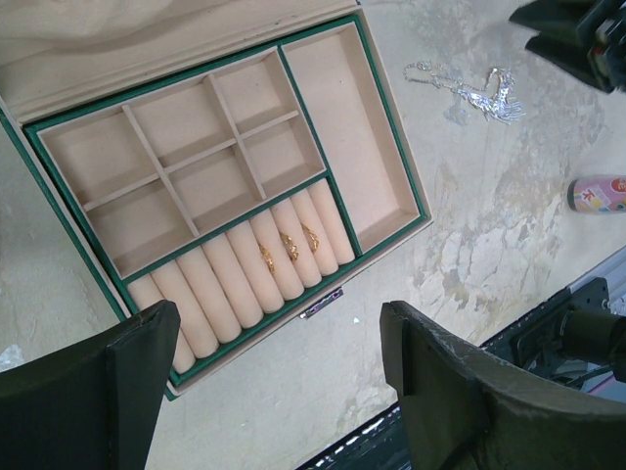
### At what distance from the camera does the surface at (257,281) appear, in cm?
approx. 26.4 centimetres

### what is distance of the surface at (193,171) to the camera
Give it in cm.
approx. 24.9 centimetres

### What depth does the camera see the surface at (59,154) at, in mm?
approx. 207 millimetres

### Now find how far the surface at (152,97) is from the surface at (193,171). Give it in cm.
approx. 4.6 centimetres

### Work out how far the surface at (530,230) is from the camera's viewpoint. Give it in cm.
approx. 49.7 centimetres

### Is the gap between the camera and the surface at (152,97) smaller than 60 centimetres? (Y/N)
Y

